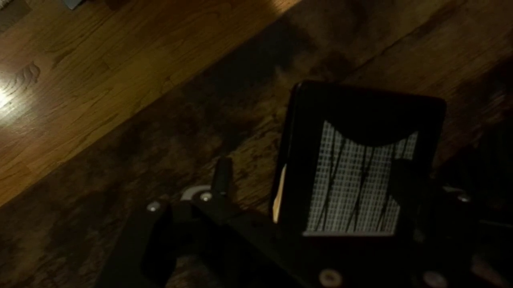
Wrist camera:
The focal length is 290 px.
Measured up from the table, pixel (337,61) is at 0.0 cm.
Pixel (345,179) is 3.0 cm above the table.
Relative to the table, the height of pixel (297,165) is 3.2 cm.
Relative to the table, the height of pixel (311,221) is 3.1 cm.
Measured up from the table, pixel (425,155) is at 2.4 cm.
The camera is 17.9 cm above the table.
